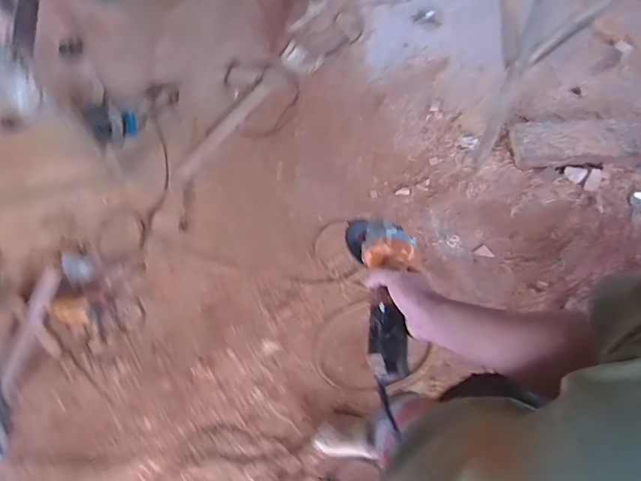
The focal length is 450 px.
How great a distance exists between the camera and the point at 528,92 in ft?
6.024

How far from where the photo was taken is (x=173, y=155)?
184.6 centimetres

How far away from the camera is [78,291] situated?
63.34 inches

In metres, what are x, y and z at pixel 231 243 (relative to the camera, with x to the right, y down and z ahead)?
(-0.333, 0.013, 1.667)

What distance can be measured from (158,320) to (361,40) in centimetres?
153.5

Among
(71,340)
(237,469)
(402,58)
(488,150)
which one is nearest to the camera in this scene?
(237,469)

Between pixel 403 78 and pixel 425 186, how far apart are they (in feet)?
1.730

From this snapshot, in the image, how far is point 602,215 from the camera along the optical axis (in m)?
1.568

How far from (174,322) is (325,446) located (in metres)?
0.659

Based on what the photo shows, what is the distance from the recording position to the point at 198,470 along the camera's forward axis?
1.345 meters

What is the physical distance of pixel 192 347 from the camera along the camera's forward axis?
1521 mm

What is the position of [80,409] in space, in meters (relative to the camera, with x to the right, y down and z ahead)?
(-0.772, 0.546, 1.440)

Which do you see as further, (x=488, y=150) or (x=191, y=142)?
(x=191, y=142)

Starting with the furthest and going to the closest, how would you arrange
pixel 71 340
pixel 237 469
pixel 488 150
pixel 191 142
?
1. pixel 191 142
2. pixel 488 150
3. pixel 71 340
4. pixel 237 469

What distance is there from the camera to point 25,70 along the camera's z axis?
1.250 meters

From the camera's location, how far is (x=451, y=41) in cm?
207.7

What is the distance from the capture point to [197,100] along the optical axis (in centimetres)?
197.0

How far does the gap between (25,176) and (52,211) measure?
0.166 m

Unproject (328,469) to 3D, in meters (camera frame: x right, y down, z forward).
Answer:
(0.024, 0.673, 1.315)

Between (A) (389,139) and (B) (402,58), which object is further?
(B) (402,58)

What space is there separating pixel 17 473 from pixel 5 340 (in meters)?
0.424

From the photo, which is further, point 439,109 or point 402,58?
point 402,58

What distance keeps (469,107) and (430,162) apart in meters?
0.288
